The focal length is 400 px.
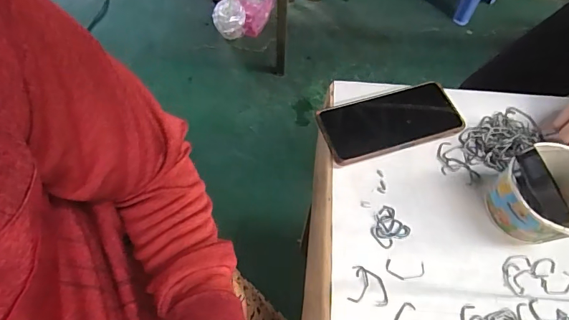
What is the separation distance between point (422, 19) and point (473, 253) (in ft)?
4.75

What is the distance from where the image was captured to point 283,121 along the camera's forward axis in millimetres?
1451

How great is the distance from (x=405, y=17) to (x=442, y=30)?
6.16 inches

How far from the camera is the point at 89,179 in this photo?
239mm

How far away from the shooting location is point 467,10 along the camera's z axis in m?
1.59

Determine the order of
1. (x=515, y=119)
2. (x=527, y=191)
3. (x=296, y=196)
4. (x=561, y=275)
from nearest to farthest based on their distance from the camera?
(x=527, y=191) < (x=561, y=275) < (x=515, y=119) < (x=296, y=196)

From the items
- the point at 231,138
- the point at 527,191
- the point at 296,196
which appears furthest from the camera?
the point at 231,138

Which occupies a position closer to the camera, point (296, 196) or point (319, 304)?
point (319, 304)

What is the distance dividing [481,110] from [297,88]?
40.95 inches

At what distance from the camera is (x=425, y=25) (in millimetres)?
1663

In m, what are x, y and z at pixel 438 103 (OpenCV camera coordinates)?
(0.195, -0.071, 0.512)

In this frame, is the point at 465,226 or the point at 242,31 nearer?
the point at 465,226

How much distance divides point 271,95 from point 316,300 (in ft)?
3.83

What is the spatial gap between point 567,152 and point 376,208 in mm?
201

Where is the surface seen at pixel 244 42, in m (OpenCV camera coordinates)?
(-0.158, -0.465, 1.605)

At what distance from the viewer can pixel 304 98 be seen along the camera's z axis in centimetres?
148.6

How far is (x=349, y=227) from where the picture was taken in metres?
0.45

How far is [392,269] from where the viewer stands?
1.407 ft

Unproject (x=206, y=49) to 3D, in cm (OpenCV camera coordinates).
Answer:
(-31.1, -44.2, 161.6)

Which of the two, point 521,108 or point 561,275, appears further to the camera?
point 521,108

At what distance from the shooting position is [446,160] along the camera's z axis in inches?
19.08

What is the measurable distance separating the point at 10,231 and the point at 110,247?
17.0 cm

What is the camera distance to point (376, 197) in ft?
1.52
